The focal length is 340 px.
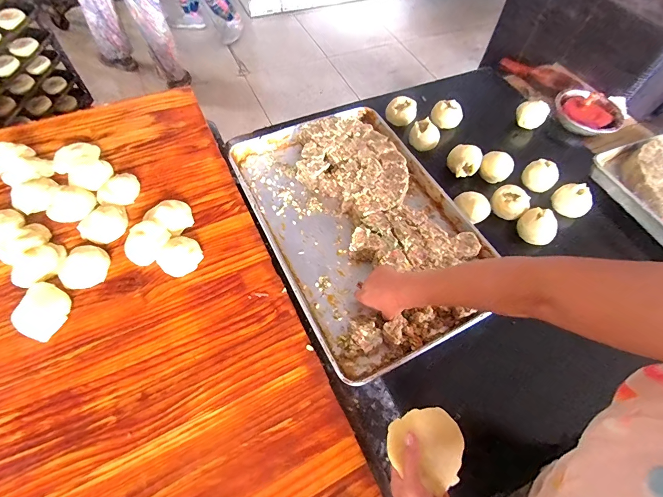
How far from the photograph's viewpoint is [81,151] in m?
0.744

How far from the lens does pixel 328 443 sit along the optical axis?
20.04 inches

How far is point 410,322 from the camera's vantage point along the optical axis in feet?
2.081

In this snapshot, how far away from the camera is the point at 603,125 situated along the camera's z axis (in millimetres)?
990

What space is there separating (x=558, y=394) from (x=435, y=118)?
70.8 cm

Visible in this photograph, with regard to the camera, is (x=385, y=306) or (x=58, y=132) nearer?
(x=385, y=306)

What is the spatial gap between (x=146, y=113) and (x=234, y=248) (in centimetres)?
46.1

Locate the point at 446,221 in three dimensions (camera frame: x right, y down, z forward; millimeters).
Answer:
(264, -62, 778)

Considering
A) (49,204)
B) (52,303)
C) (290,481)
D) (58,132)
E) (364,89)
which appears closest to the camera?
(290,481)

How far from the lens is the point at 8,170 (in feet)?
2.308

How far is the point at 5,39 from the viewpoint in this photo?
52.28 inches

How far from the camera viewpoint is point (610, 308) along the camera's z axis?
1.022ft

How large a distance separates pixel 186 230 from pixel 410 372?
0.542 m

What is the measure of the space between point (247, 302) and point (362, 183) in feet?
1.163

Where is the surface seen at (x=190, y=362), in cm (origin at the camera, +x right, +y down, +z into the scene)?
(-23.4, 18.8, 56.0)

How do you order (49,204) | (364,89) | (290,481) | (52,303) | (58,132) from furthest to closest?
1. (364,89)
2. (58,132)
3. (49,204)
4. (52,303)
5. (290,481)

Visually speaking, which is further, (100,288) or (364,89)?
(364,89)

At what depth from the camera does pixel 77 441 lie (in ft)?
1.627

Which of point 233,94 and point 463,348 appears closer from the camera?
point 463,348

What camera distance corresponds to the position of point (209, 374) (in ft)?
1.810

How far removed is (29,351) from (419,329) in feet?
2.165

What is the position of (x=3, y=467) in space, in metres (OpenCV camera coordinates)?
(-0.459, 0.307, 0.474)

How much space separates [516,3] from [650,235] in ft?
3.231
